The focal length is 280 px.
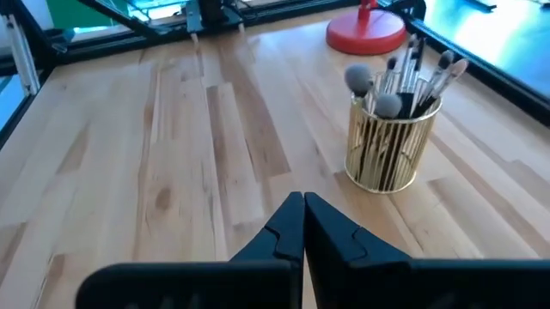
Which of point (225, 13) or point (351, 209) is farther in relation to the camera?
point (225, 13)

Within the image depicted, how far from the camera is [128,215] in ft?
1.02

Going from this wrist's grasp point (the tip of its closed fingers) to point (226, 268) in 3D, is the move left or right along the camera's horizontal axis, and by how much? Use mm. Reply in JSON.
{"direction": "left", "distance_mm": 17}

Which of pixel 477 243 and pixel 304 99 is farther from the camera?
pixel 304 99

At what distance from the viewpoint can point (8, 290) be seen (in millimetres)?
263

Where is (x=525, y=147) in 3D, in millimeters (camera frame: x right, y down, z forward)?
(287, -9, 323)

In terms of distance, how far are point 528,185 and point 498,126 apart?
94 millimetres

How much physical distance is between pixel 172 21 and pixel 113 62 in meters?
0.17

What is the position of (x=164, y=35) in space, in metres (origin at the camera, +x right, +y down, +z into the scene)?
(-0.254, -0.262, 0.607)

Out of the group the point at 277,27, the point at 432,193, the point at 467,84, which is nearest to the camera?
the point at 432,193

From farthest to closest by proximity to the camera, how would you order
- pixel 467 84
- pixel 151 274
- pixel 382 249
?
pixel 467 84, pixel 382 249, pixel 151 274

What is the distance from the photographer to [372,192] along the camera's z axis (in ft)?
0.99

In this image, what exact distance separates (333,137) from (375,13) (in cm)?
35.0

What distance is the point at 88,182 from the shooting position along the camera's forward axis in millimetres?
351

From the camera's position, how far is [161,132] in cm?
40.5

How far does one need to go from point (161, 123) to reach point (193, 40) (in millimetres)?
277

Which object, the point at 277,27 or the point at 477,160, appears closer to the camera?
the point at 477,160

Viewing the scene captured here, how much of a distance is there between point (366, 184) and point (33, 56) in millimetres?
679

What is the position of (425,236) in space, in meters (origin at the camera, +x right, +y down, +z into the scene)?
(0.138, 0.077, 0.262)

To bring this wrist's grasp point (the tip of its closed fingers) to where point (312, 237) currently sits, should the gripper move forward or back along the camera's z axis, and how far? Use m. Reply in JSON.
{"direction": "back", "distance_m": 0.022}

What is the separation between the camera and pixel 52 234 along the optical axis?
11.86 inches

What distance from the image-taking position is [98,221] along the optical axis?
308 mm

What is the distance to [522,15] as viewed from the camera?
2396 millimetres

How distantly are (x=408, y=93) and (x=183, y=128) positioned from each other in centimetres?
30.2

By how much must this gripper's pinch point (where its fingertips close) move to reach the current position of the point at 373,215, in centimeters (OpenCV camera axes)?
(8.4, 4.3, 17.4)

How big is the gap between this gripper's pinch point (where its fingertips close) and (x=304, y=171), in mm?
222

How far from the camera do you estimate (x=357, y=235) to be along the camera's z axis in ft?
0.23
